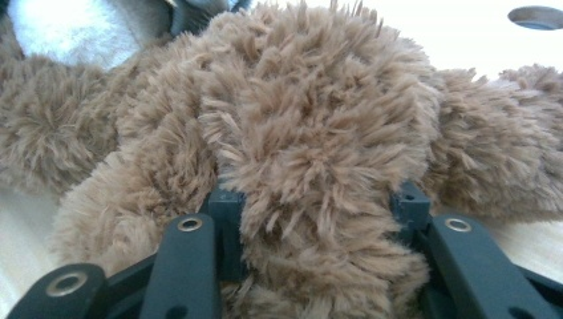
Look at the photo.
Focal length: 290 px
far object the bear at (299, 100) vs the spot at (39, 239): The spot at (39, 239)
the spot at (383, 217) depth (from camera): 7cm
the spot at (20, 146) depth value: 16cm
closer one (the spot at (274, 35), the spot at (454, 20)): The spot at (274, 35)
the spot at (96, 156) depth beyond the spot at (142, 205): 6cm
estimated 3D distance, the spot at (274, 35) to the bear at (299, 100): 2cm
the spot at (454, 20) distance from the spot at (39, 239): 39cm
